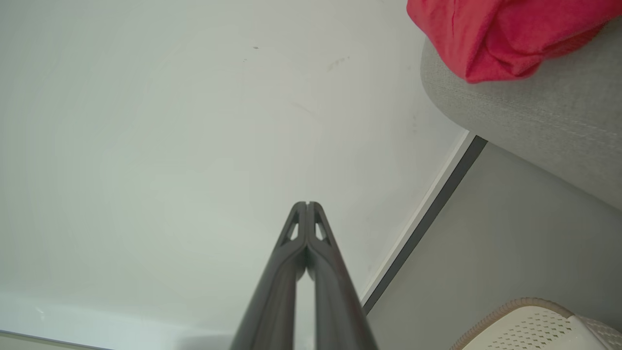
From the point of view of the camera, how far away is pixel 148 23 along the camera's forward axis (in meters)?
0.438

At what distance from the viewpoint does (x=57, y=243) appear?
2.279ft

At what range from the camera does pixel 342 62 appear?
0.489 meters

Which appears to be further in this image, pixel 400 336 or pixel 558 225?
pixel 400 336

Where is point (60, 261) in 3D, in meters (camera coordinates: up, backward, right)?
(-0.218, -0.731, -0.799)

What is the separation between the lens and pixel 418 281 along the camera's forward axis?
0.718 meters

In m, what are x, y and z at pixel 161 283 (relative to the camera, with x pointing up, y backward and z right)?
(-0.302, -0.792, -0.497)

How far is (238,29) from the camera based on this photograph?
1.486ft

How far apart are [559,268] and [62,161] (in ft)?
3.527

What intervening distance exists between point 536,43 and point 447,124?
18.36 inches

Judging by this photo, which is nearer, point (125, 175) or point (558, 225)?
point (558, 225)

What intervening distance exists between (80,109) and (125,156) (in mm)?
131

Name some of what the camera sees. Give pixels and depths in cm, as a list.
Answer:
- clothing (495,33): 15.7 cm
- seat (534,117): 18.7 cm

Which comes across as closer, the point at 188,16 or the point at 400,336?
the point at 188,16

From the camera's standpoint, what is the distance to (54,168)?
577 mm

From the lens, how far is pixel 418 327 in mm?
675

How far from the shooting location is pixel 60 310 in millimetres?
849

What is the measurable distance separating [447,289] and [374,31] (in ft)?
2.071
